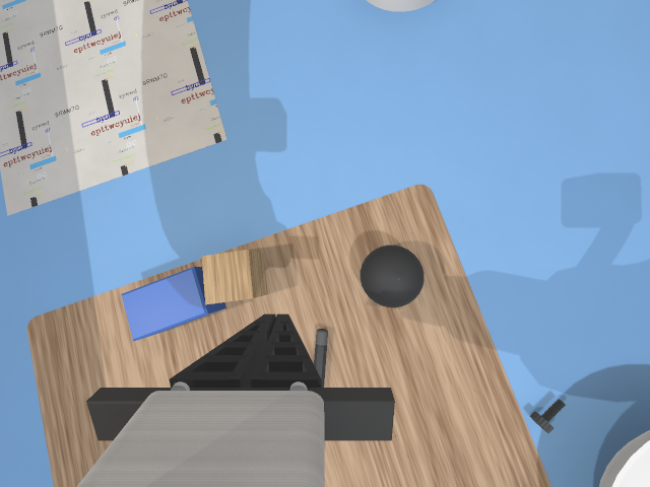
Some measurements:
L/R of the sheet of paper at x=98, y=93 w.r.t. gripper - Left.
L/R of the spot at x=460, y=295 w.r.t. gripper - Right.
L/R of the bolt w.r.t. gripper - Right.
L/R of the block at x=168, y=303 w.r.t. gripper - Left.
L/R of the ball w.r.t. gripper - Right.
